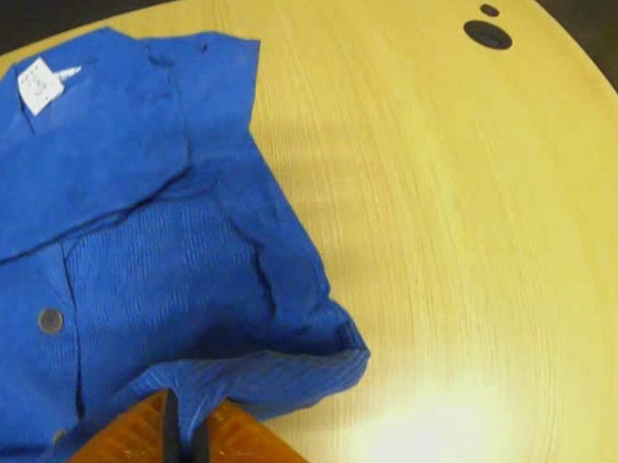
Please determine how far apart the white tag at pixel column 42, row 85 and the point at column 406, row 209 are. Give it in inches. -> 16.5 in
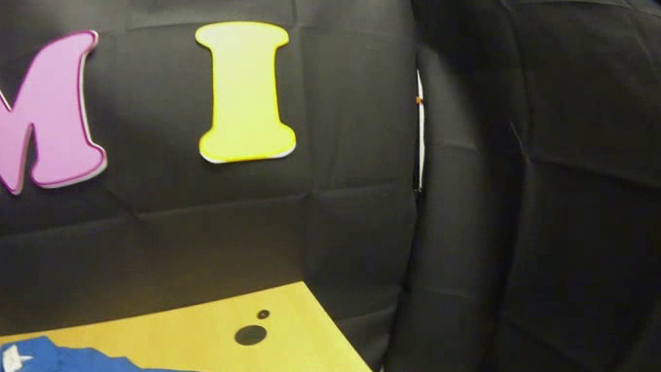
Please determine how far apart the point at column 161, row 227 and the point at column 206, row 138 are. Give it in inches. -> 7.5 in
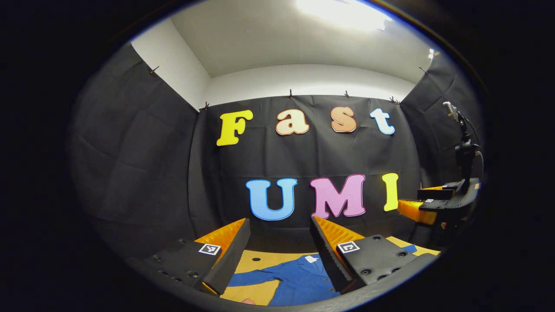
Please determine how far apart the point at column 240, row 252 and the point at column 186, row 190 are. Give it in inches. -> 39.8 in
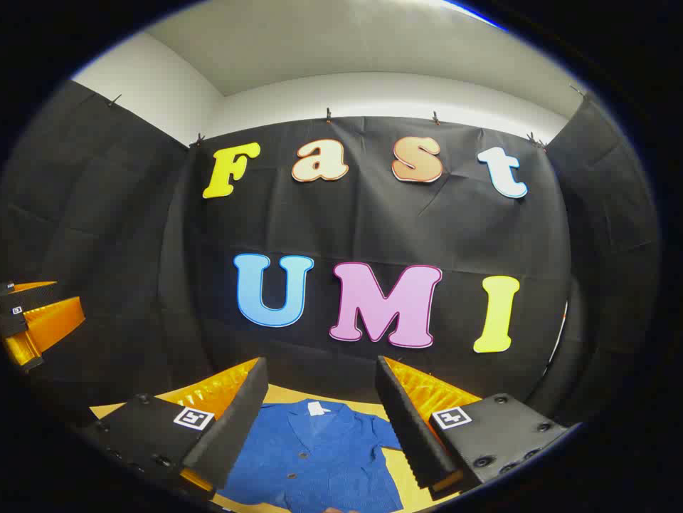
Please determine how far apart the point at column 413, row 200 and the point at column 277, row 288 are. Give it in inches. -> 24.0 in
